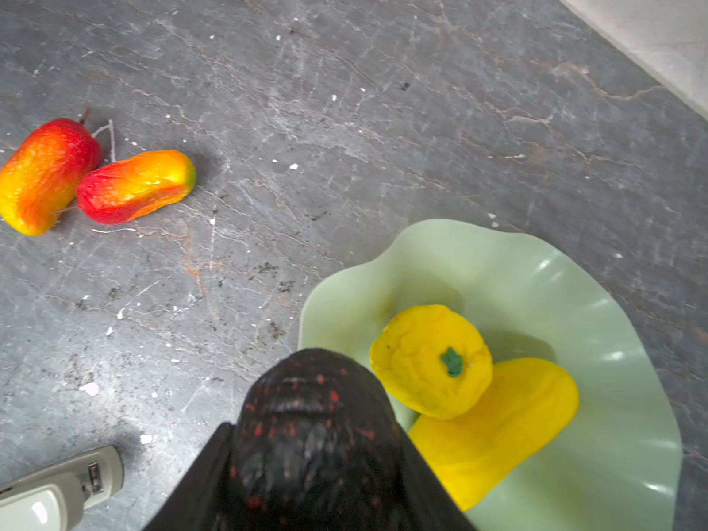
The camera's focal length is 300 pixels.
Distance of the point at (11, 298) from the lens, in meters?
0.187 meters
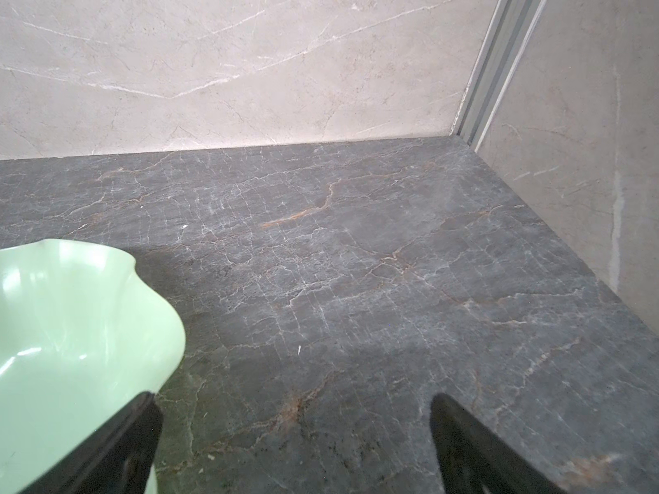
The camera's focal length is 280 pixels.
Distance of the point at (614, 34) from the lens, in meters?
0.277 meters
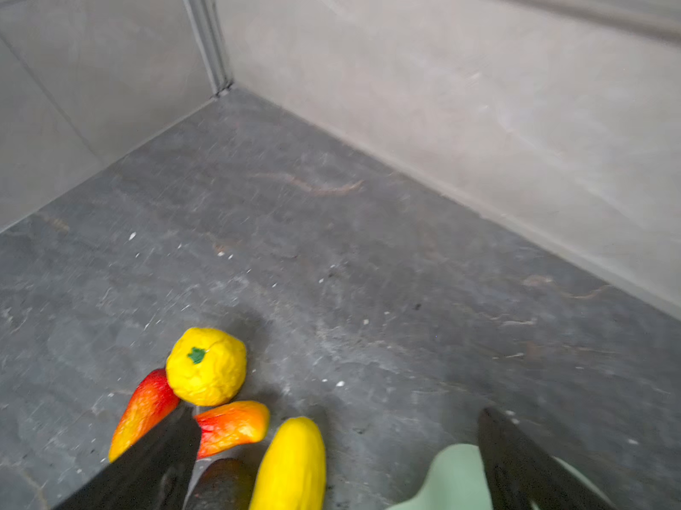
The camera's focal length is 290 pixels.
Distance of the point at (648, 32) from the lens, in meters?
0.229 meters
